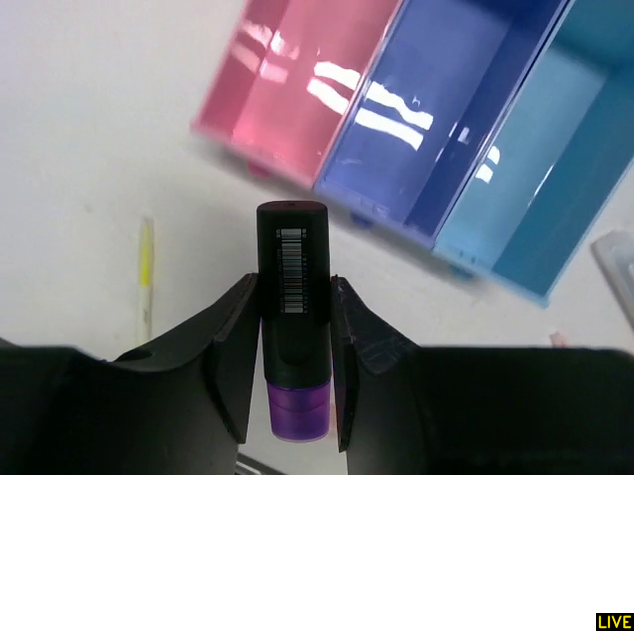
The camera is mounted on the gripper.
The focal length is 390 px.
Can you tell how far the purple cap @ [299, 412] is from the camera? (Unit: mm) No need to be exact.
136 mm
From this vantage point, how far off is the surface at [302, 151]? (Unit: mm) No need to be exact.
277 mm
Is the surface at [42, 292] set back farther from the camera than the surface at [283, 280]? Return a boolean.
true
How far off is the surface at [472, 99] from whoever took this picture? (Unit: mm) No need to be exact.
266 mm
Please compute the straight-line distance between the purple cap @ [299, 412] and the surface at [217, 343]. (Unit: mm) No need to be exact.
68 mm
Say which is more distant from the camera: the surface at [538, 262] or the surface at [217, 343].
the surface at [538, 262]
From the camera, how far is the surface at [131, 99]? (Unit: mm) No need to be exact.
280 mm
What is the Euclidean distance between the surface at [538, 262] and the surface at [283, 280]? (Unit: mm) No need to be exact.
183 mm
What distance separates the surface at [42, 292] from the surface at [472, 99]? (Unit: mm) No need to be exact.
357 mm
